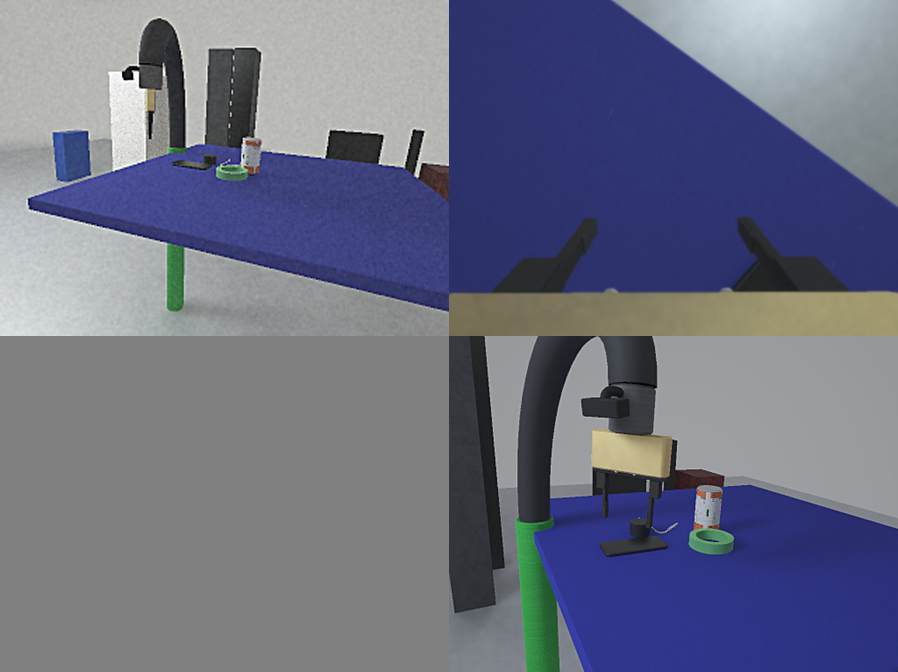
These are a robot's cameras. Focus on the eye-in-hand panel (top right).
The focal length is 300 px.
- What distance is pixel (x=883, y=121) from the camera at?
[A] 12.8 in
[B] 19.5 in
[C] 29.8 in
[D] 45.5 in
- D
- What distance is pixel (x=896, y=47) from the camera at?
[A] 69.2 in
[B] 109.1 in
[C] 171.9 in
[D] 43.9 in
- D
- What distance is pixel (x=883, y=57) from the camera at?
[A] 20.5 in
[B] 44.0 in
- B
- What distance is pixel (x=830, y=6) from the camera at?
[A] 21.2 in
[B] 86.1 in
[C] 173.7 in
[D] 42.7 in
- D
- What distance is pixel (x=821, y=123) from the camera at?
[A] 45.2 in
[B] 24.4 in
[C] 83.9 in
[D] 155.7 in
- A
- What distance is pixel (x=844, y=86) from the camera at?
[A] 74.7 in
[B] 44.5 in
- B
